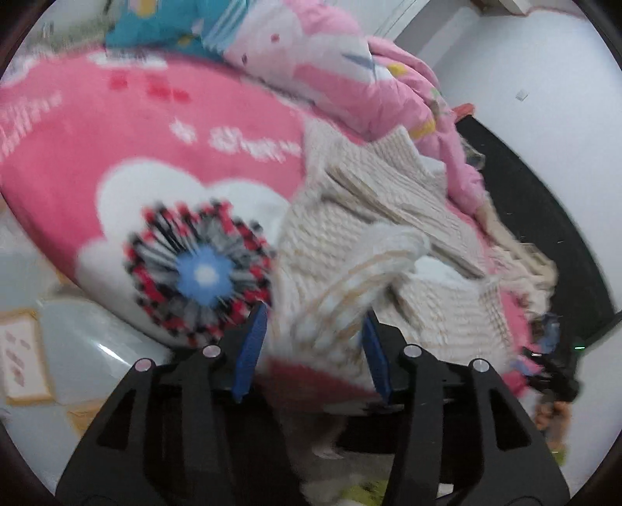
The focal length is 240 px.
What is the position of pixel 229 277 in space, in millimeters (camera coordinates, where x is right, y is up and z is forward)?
(-64, -23, 174)

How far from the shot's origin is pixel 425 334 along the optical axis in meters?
0.199

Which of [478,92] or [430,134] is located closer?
[430,134]

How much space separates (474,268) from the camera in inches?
13.90

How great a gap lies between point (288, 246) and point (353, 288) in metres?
0.086

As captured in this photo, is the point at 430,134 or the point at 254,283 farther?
the point at 430,134

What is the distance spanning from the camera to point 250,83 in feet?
1.549

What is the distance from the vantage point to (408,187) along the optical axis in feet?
1.281

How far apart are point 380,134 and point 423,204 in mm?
335

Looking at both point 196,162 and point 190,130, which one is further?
point 190,130

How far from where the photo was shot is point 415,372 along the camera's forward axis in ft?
0.214

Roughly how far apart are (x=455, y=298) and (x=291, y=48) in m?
0.587

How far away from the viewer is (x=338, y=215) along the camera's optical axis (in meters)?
0.258

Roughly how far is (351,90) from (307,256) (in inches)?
19.03

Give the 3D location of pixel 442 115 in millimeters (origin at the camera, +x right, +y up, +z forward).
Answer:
(399, 406, 570)

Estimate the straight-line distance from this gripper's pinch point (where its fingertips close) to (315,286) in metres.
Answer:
0.063

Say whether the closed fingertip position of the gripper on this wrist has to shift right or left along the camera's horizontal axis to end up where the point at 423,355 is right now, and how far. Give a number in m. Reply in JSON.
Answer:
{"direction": "right", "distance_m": 0.040}

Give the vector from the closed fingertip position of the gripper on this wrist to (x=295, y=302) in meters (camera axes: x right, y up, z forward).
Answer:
(-0.013, -0.006, 0.045)

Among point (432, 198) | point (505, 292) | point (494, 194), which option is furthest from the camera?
point (494, 194)

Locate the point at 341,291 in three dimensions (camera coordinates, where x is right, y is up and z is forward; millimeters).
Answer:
(15, -23, 124)

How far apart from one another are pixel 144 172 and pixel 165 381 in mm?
188

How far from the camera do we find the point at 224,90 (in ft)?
1.198

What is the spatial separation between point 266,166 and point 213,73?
393 millimetres

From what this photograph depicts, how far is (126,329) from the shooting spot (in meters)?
0.131

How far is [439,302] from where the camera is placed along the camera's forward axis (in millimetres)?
238

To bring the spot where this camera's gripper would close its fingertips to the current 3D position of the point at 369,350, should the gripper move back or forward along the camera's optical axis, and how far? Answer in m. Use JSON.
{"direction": "back", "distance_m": 0.037}

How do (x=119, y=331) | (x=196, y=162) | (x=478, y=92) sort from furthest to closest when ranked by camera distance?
(x=478, y=92) > (x=196, y=162) > (x=119, y=331)
